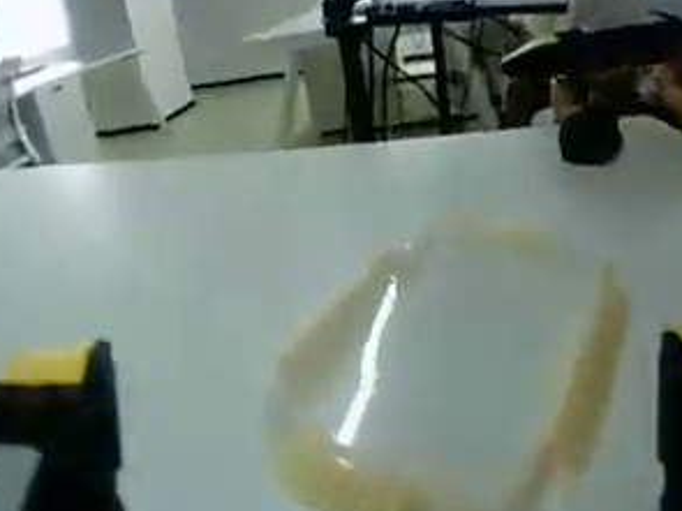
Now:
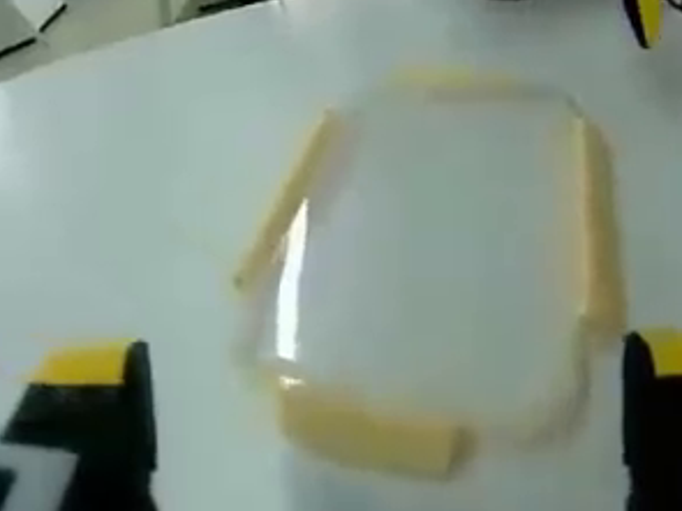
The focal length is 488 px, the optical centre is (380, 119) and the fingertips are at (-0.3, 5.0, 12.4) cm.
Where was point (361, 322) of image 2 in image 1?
[377, 415]
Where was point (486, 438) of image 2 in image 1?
out of view
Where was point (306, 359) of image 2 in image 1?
[323, 435]
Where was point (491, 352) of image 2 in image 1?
[470, 453]
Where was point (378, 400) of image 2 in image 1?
[371, 469]
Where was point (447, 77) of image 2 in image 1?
[513, 230]
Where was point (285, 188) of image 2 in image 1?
[340, 302]
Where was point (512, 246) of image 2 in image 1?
[514, 378]
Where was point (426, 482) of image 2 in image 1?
out of view
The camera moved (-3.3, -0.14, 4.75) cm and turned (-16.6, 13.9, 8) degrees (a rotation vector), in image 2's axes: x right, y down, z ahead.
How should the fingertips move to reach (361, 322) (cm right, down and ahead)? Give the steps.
In image 1: (377, 415)
Lens distortion: too large to triangulate
Depth ≈ 18.9 cm
Right of the camera ≈ -0.8 cm
Down from the camera ≈ 8.4 cm
Offset = (right, down, depth) − fingertips = (-0.8, 8.4, 18.9) − (-0.3, 5.0, 12.4) = (-0.5, 3.4, 6.5) cm
If I closed now, would that point be between the fingertips? no
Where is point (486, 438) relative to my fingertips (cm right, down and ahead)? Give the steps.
In image 1: out of view, so can't triangulate
Depth ≈ 14.1 cm
Right of the camera ≈ 3.7 cm
Down from the camera ≈ 11.1 cm
Offset = (right, down, depth) − fingertips = (3.7, 11.1, 14.1) − (-0.3, 5.0, 12.4) = (4.0, 6.1, 1.7) cm
If I closed now, would that point be between the fingertips? no
